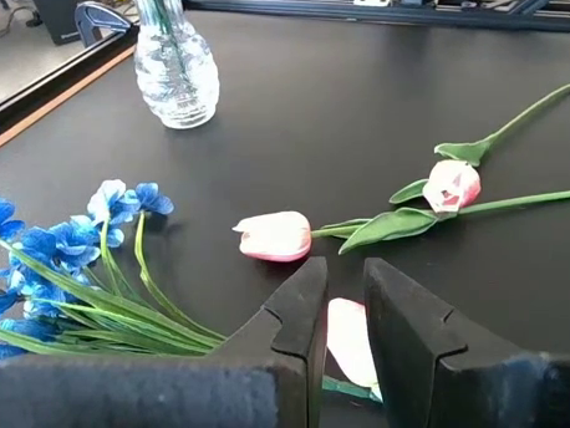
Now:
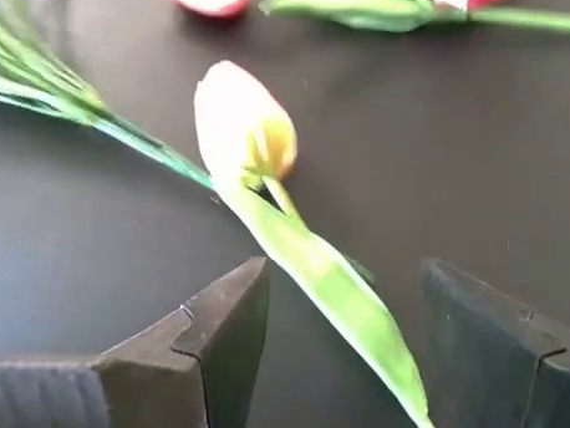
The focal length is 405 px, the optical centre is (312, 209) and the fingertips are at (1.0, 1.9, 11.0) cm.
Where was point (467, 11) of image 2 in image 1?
[457, 211]
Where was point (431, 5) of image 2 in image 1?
[433, 215]
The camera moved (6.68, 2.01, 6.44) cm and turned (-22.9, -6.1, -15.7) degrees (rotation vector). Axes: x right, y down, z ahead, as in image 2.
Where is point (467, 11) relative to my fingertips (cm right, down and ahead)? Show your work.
Same point in image 1: (457, 211)
Lens distortion: small
Without the rotation = (457, 211) rotated by (22.9, 6.1, 15.7) degrees = (536, 91)
Disparity in y = 91 - 11 = 80 px
Pixels from centre = 91 - 209 = -118 px
Depth = (focal length * move down - pixels from centre * move ahead) / disparity = (405 * 2.01 - (-118) * 6.44) / 80 = (814.05 - (-759.92)) / 80 = 1573.97 / 80 = 19.7 cm
Right of the camera ≈ 7.6 cm
Down from the camera ≈ -9.7 cm
From the fingertips = (right, down, depth) - fingertips = (7.6, -9.7, 19.7) - (1.0, 1.9, 11.0) = (6.6, -11.6, 8.7) cm
Between the fingers? no
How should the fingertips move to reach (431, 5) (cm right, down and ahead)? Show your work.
Same point in image 1: (433, 215)
Lens distortion: small
Without the rotation = (433, 215) rotated by (22.9, 6.1, 15.7) degrees = (508, 88)
Disparity in y = 88 - 5 = 83 px
Pixels from centre = 88 - 209 = -121 px
Depth = (focal length * move down - pixels from centre * move ahead) / disparity = (405 * 2.01 - (-121) * 6.44) / 83 = (814.05 - (-779.24)) / 83 = 1593.29 / 83 = 19.2 cm
Right of the camera = (x - centre x) * depth / focal length = (431 - 312) * 19.2 / 405 = 5.6 cm
Down from the camera = (y - centre y) * depth / focal length = (5 - 209) * 19.2 / 405 = -9.7 cm
From the fingertips = (right, down, depth) - fingertips = (5.6, -9.7, 19.2) - (1.0, 1.9, 11.0) = (4.6, -11.6, 8.2) cm
Between the fingers? no
